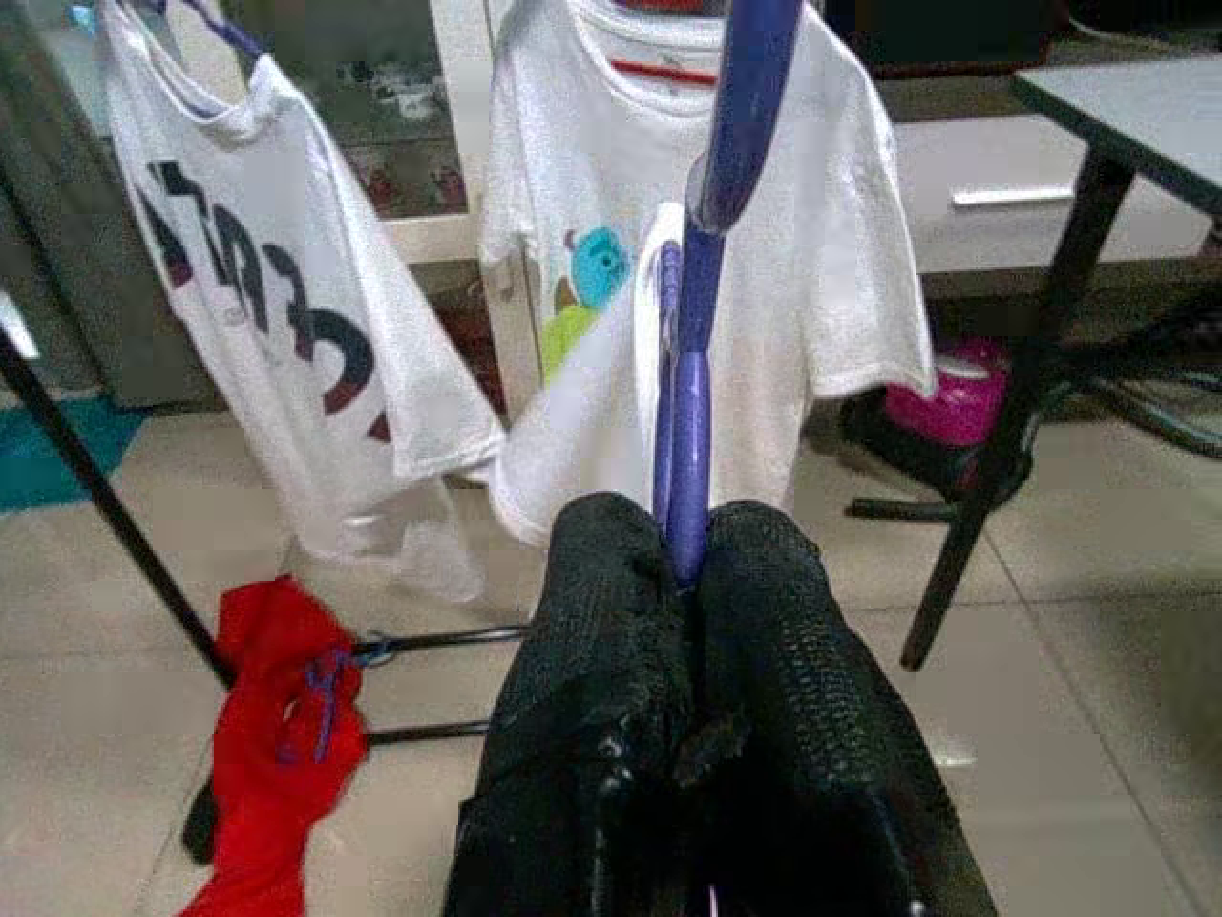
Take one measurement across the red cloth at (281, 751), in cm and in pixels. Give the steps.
Actual span ≈ 15.9 cm
Edges: (214, 744), (360, 761)
Span in pixels = √((360 − 214)² + (761 − 744)²) = 147 px
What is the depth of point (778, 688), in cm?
6.2
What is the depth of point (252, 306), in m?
0.530
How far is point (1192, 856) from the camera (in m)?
0.749
